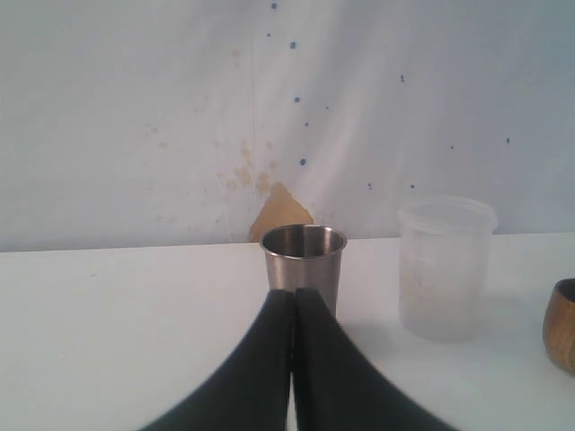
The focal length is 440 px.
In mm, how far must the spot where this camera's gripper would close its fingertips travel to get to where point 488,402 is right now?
348

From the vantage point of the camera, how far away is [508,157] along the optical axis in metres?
0.718

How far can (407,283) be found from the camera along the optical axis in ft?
1.576

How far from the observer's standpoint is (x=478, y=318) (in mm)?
481

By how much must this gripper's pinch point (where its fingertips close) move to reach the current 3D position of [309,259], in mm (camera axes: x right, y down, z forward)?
(20, 25, 281)

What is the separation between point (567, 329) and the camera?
0.397 m

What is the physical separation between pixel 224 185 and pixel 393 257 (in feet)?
0.953

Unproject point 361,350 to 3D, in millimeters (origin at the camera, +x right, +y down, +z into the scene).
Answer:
(78, 159, 457)

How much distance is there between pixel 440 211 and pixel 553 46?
386mm

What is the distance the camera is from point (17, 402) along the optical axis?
389mm

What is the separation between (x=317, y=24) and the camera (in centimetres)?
64.7

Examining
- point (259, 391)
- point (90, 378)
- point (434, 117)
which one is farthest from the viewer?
point (434, 117)

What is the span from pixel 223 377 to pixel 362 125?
64.9cm

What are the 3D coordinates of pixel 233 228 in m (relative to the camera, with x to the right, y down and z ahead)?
(-0.089, 0.054, 0.739)

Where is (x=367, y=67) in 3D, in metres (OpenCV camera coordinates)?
(0.123, -0.193, 0.668)

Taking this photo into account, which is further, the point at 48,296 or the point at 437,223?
the point at 48,296

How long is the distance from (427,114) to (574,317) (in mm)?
383

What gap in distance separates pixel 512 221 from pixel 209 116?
1.741ft

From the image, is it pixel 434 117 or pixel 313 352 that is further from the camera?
pixel 434 117

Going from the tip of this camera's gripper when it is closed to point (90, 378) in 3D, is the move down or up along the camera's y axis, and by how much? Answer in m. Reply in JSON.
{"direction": "down", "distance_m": 0.140}

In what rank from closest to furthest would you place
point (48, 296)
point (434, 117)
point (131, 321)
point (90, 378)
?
1. point (90, 378)
2. point (131, 321)
3. point (48, 296)
4. point (434, 117)

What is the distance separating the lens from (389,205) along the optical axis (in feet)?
2.416

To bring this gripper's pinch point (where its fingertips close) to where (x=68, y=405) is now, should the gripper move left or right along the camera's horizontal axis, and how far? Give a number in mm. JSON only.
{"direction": "left", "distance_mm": 190}

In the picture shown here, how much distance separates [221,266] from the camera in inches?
25.77

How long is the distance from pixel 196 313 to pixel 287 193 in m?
0.268

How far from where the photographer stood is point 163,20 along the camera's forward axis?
0.639 meters

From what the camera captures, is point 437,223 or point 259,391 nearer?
point 259,391
